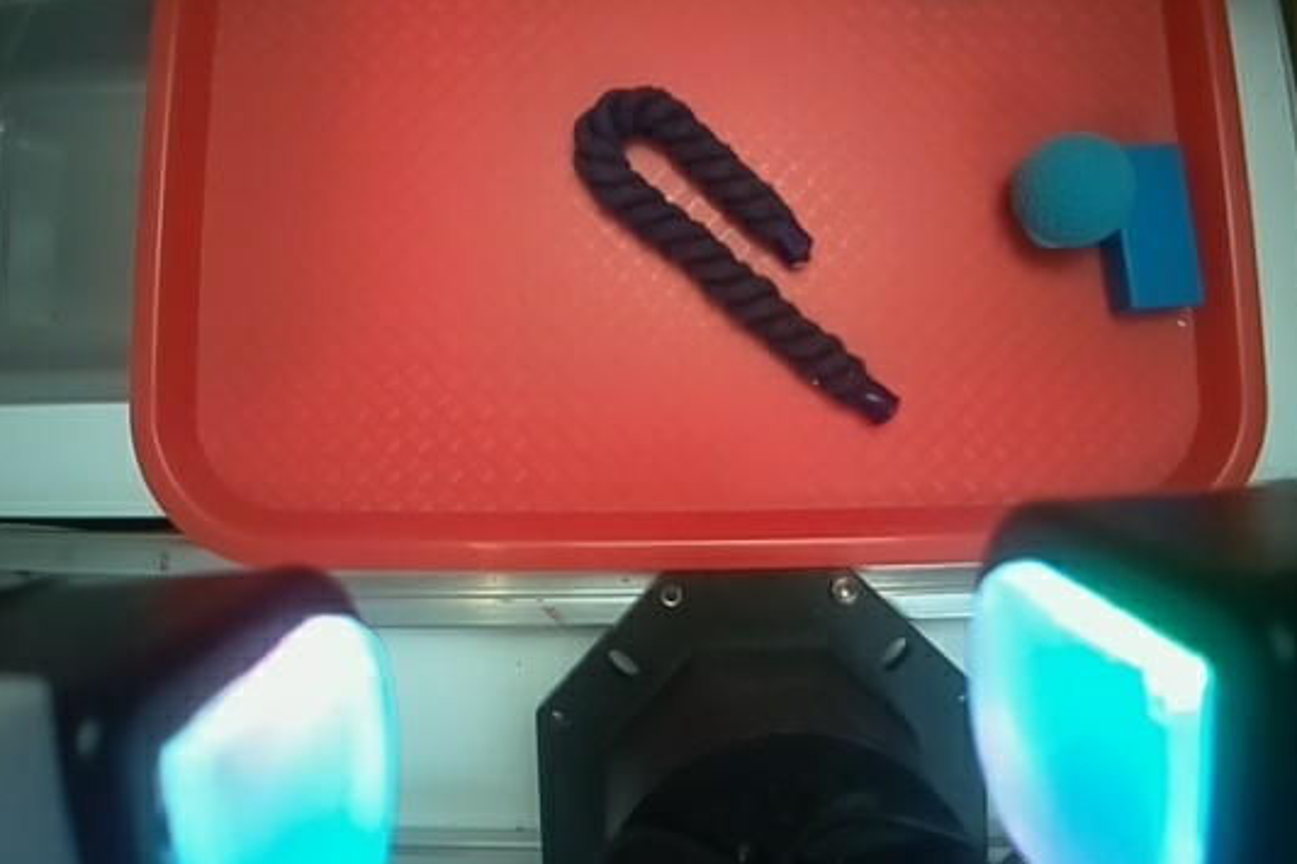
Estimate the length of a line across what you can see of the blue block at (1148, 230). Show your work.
Real size ~ 6.2 cm
Edges: (1136, 143), (1159, 309)
Size in the image = sqrt((1159 - 1136)**2 + (309 - 143)**2) = 168 px
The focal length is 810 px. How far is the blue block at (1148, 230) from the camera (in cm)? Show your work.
Distance = focal length * real size / size in the image = 810 * 6.2 / 168 = 29.9 cm
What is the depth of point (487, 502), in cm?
28.9
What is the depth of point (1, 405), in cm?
29.0
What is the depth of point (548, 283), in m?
0.297
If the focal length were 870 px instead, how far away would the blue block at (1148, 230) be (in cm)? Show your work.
Distance = focal length * real size / size in the image = 870 * 6.2 / 168 = 32.1 cm
